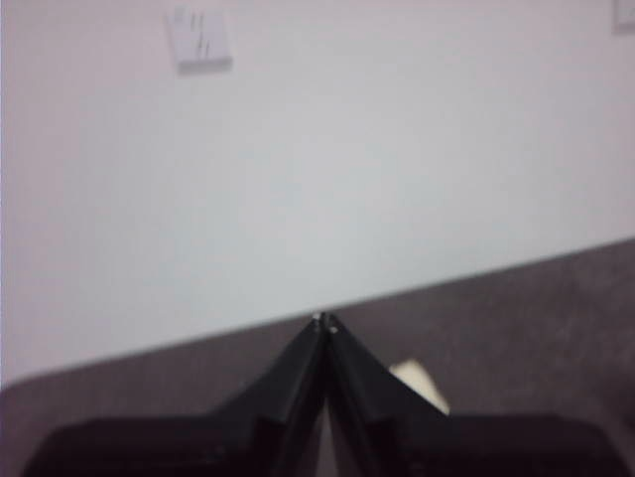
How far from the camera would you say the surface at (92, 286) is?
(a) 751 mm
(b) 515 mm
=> a
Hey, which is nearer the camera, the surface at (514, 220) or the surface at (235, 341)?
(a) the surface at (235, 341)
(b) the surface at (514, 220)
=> a
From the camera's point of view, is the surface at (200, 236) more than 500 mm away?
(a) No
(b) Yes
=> b
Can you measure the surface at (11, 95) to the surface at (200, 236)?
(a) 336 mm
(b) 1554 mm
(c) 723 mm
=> a
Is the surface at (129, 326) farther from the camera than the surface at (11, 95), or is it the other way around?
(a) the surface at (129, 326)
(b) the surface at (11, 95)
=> a
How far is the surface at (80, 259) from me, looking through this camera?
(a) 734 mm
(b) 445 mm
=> a
